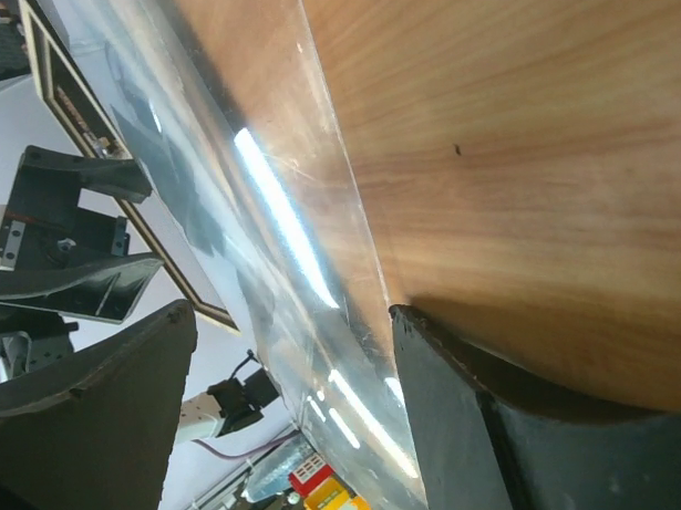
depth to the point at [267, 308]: 29.2 cm
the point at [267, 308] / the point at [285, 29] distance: 20.8 cm
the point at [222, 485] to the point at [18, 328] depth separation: 69.9 cm
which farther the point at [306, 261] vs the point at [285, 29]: the point at [306, 261]
